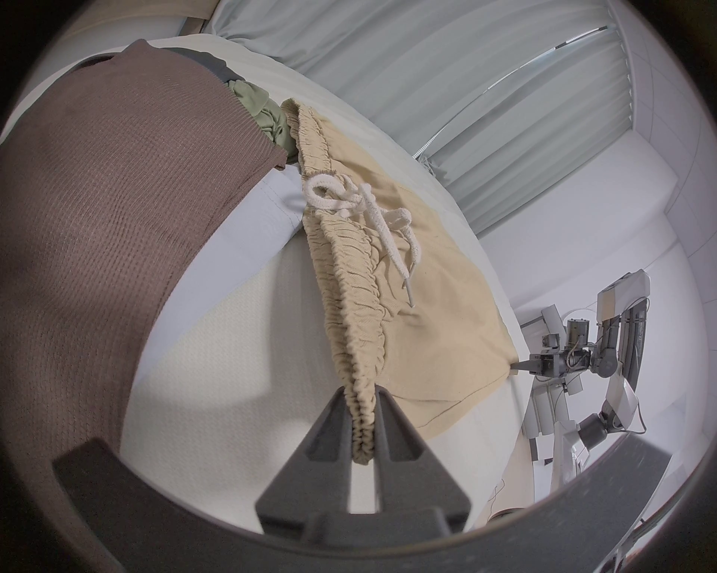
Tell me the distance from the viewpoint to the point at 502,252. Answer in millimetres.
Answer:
1773 millimetres, roughly.
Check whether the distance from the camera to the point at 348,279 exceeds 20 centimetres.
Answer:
No
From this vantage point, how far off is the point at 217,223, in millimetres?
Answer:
That's 85 millimetres.
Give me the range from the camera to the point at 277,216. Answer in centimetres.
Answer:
Close to 12.2 centimetres.
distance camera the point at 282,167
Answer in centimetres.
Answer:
I'd say 13.8 centimetres.
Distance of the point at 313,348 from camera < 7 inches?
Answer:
Yes
